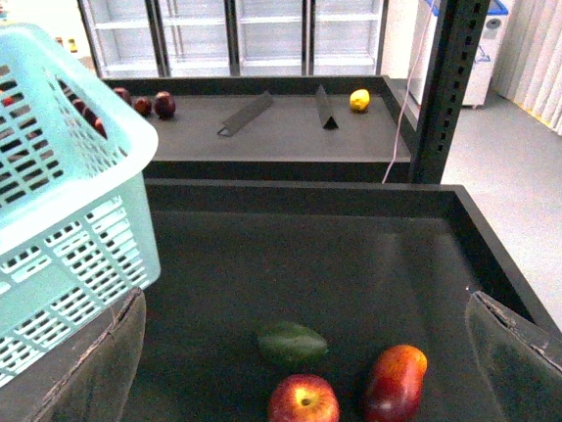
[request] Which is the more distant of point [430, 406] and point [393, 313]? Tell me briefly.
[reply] Point [393, 313] is farther.
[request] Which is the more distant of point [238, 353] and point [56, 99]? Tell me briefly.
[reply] Point [238, 353] is farther.
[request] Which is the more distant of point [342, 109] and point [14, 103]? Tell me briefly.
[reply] Point [342, 109] is farther.
